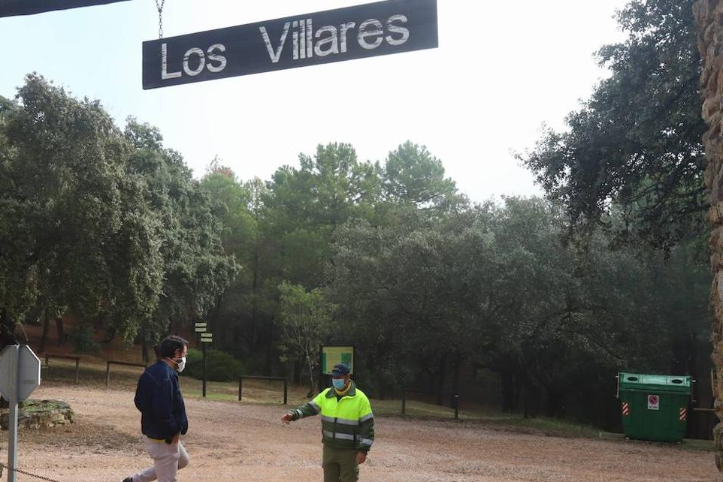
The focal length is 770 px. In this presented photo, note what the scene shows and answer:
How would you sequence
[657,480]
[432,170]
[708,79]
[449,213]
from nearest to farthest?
1. [708,79]
2. [657,480]
3. [449,213]
4. [432,170]

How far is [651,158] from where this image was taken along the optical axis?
9.63m

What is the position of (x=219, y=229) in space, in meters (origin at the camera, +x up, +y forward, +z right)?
(0.52, 34.69, -6.41)

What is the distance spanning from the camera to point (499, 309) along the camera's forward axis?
23372 mm

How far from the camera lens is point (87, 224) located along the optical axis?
18.2 metres

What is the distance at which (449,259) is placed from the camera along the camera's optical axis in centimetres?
2428

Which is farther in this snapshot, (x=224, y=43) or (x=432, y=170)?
(x=432, y=170)

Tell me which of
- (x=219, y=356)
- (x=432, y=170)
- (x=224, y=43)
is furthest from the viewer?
(x=432, y=170)

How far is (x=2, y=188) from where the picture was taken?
18.4 m

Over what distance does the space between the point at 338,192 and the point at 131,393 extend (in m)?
22.4

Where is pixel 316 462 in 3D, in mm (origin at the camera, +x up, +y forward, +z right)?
(-3817, 13149, -783)

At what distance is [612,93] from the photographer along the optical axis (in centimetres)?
996

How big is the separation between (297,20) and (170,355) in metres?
2.89

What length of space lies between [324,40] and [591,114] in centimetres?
528

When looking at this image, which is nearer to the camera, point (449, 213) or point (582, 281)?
point (582, 281)

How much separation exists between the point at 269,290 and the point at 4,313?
73.5ft

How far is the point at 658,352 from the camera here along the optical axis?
87.9ft

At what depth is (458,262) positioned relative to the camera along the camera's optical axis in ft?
78.7

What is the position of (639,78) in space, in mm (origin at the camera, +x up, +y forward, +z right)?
(1961, 9550, 3356)

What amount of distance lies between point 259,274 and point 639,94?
3546cm

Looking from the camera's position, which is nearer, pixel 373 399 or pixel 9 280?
pixel 9 280

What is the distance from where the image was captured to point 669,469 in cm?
1446

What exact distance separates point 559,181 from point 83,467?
812 centimetres
